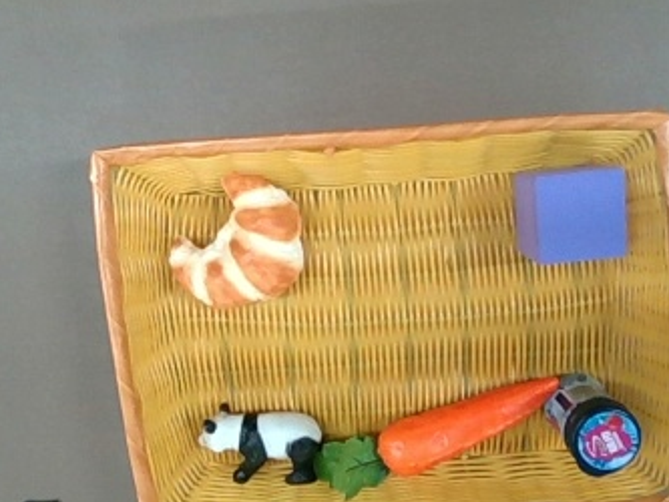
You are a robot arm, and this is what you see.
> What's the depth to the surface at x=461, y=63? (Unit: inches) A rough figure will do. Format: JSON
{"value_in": 23}
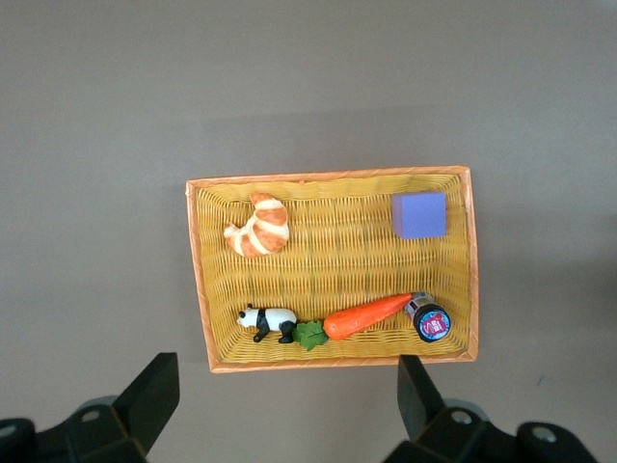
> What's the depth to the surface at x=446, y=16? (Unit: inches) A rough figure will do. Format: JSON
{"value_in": 22}
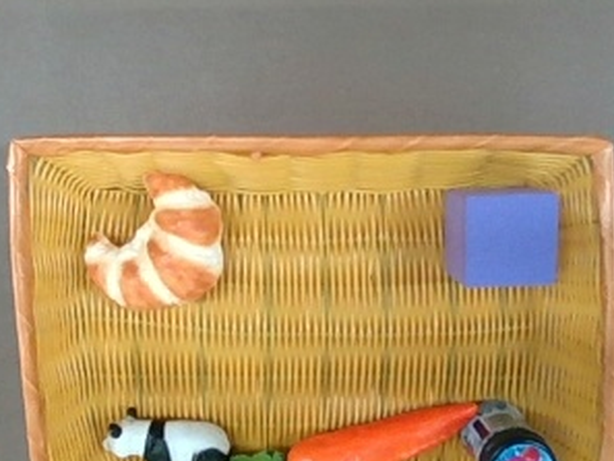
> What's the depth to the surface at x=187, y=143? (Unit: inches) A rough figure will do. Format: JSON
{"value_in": 21}
